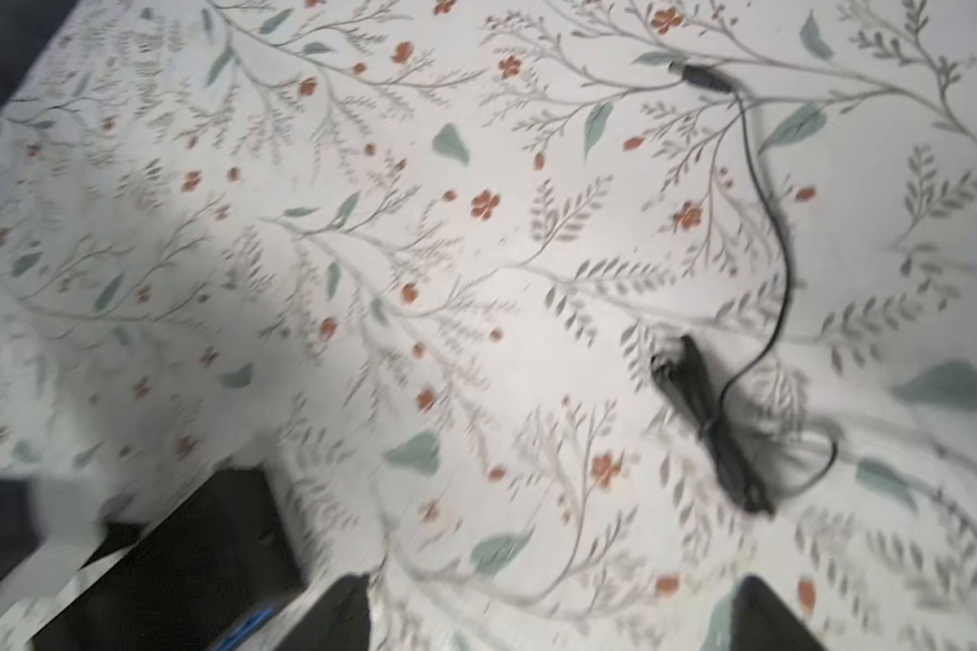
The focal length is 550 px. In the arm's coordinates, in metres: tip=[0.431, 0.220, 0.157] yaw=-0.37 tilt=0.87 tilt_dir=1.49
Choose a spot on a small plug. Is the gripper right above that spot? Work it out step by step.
Small plug: pixel (697, 72)
Where the gripper would land: (658, 549)
Error right in the picture ~ 0.036 m
Error up in the picture ~ 0.201 m
Picture right, in the arm's axes = (cos(yaw), sin(yaw)) = (cos(-0.37), sin(-0.37)) = (0.932, -0.362)
Picture up, in the arm's axes = (-sin(yaw), cos(yaw)) = (0.362, 0.932)
Move = error right * picture right + error up * picture up = 0.036 * (0.932, -0.362) + 0.201 * (0.362, 0.932) = (0.106, 0.174) m
Goal = tip + move = (0.431, 0.220) + (0.106, 0.174) = (0.537, 0.394) m
Distance to move = sqrt(0.106**2 + 0.174**2) = 0.204 m
Lined up (within 0.02 m)? 0.204 >= 0.02, so no
